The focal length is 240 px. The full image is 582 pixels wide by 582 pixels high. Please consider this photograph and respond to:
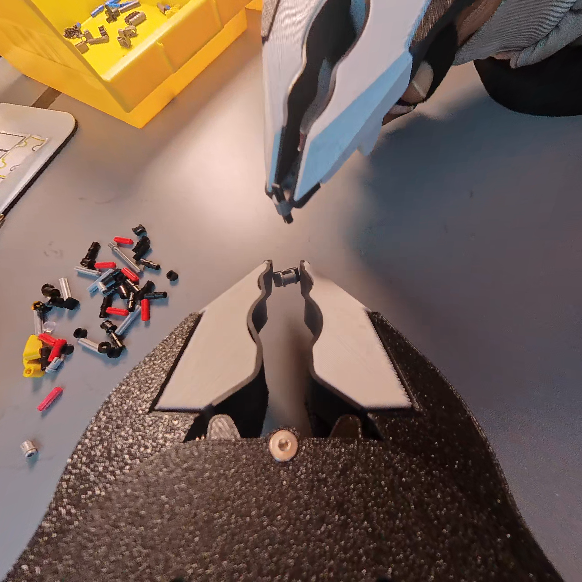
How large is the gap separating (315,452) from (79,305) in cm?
22.1

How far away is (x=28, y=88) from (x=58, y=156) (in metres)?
0.164

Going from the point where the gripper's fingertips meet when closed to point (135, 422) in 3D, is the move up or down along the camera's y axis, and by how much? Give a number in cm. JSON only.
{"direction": "down", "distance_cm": 4.7}

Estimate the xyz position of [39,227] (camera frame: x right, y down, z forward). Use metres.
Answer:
(-0.234, -0.059, 0.227)

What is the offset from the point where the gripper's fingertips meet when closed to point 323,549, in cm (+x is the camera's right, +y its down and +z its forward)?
(0.5, 5.6, -11.3)

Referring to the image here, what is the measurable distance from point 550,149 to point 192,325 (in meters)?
0.270

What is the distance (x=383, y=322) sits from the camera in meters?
0.092

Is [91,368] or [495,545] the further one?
[91,368]

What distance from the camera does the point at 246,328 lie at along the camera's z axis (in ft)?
0.290

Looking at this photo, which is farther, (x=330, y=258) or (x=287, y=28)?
(x=330, y=258)

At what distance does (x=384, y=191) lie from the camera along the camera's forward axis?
18.7 cm

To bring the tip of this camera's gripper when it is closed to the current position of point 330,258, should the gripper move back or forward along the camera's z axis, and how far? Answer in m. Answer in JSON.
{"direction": "forward", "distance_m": 0.022}

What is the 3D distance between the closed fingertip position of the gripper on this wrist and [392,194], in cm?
10.3

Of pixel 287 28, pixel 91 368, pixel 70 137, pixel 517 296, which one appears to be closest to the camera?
pixel 287 28

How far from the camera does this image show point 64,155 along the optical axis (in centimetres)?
26.0

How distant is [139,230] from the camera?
0.202 meters

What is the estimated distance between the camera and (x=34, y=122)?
0.923 feet

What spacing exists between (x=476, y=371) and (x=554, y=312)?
59 mm

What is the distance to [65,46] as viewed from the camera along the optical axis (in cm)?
18.4

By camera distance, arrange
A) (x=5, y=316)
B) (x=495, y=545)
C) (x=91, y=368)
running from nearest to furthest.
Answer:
(x=495, y=545) → (x=91, y=368) → (x=5, y=316)

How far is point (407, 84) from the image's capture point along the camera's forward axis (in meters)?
0.097

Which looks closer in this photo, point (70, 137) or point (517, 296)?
point (517, 296)

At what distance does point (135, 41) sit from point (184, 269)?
0.347 m

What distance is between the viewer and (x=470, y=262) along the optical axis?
0.158m

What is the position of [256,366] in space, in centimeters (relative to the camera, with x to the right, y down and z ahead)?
(-1.0, 2.3, 7.4)

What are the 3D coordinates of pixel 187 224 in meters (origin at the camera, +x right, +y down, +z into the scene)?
(-0.086, -0.055, 0.204)

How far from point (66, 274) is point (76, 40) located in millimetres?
372
